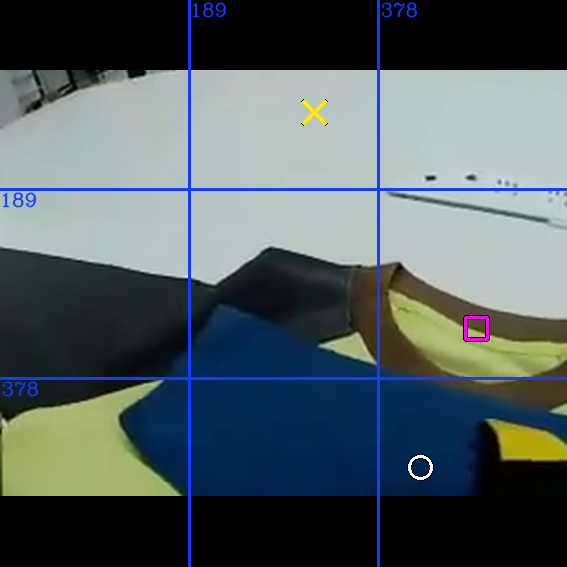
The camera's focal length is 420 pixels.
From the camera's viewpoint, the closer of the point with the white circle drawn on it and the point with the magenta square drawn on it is the point with the white circle drawn on it.
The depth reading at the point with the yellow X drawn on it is 50.1 centimetres.
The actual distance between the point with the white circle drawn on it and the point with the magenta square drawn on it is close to 7.7 centimetres.
